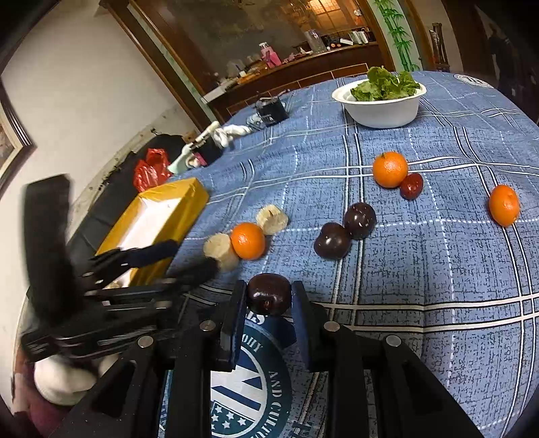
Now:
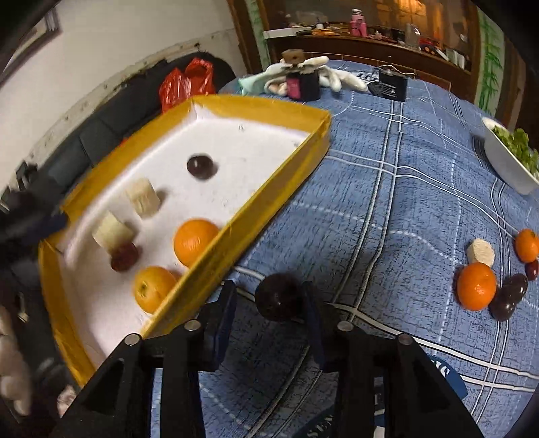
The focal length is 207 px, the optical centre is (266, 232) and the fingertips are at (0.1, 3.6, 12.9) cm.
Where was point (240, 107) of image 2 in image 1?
[165, 192]
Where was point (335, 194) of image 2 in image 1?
[204, 226]
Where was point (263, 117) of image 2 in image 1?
[174, 194]
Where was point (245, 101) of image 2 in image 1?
[166, 187]
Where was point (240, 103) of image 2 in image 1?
[165, 189]
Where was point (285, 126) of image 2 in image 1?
[179, 197]
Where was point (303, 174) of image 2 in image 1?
[186, 222]
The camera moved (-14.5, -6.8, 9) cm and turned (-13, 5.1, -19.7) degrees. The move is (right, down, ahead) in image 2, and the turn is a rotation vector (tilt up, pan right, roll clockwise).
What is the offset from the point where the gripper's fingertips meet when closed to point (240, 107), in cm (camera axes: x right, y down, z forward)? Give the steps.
Same point in image 1: (165, 192)
Lens distortion: too large to triangulate
Estimated depth ≈ 23.1 cm
Right of the camera ≈ -3.4 cm
Down from the camera ≈ -16.2 cm
Offset = (right, down, depth) - fingertips = (-3.4, -16.2, 23.1) - (0.1, 3.6, 12.9) = (-3.5, -19.8, 10.2) cm
Between the fingers? no
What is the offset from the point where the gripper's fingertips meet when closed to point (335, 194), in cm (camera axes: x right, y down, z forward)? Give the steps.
Same point in image 1: (204, 226)
Lens distortion: small
Without the rotation = (204, 226) rotated by (13, -5.1, 19.7) degrees = (195, 152)
Parallax in x = 195 - 335 = -140 px
Pixels from centre = 195 - 266 = -71 px
Depth = (focal length · move right - pixels from centre · move ahead) / parallax = (207 · (-14.5) - (-71) · 9) / (-140) = (-3001.5 - (-639)) / (-140) = -2362.5 / (-140) = 16.9 cm
Right of the camera ≈ 6.0 cm
Down from the camera ≈ -3.2 cm
Offset = (right, down, depth) - fingertips = (6.0, -3.2, 16.9) - (0.1, 3.6, 12.9) = (5.9, -6.8, 4.0) cm
Between the fingers? no
